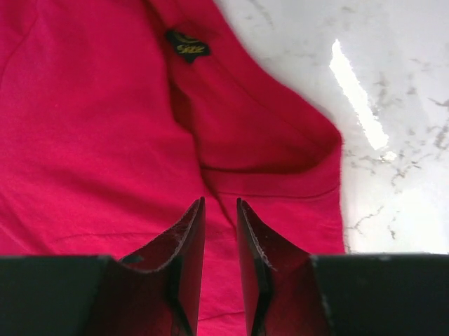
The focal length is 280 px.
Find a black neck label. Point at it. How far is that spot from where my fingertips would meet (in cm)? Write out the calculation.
Where the fingertips would meet: at (219, 206), depth ≈ 14.9 cm
Black neck label: at (188, 47), depth ≈ 11.9 cm
Forward = object depth − fingertip depth = 11.9 − 14.9 = -3.0 cm
Right of the fingertips ≈ -1.3 cm
Down from the fingertips ≈ -7.4 cm
Straight-line distance = √(forward² + right² + down²) = √((-3.0)² + (-1.3)² + (-7.4)²) = 8.1 cm
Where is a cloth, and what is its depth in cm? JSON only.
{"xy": [85, 125], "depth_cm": 14.9}
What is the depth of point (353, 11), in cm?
10.4
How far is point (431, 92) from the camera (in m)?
0.11
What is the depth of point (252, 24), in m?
0.11
